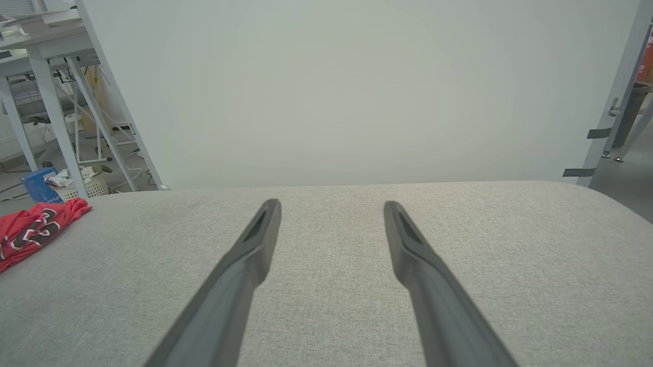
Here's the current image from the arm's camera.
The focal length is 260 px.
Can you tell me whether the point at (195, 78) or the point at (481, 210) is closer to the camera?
point at (481, 210)
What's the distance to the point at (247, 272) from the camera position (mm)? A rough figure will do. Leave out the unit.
79
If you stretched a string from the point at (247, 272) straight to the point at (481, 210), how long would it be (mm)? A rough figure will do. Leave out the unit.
375
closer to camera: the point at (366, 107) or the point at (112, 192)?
point at (366, 107)
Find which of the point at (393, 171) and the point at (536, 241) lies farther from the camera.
point at (393, 171)
